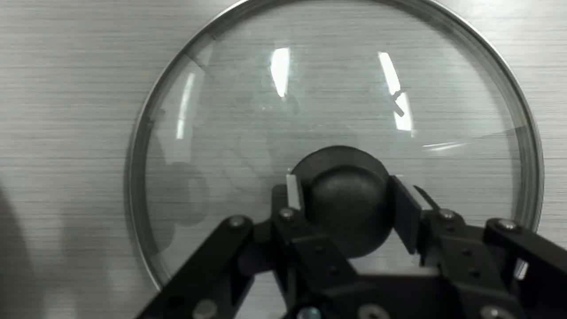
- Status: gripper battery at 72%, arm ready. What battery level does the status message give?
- 72%
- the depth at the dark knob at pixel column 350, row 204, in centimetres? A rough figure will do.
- It's 15 centimetres away.
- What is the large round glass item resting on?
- It is resting on a grey surface with fine streaks.
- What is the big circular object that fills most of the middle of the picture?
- A glass lid
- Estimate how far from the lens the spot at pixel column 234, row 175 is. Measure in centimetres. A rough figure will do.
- 21 centimetres from the camera.
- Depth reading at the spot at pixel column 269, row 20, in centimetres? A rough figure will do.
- Roughly 20 centimetres from the viewpoint.
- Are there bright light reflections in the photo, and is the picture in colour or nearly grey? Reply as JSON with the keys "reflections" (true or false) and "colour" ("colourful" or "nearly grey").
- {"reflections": true, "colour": "nearly grey"}
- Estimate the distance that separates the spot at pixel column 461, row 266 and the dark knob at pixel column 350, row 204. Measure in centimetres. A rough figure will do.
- Roughly 7 centimetres in a straight line.
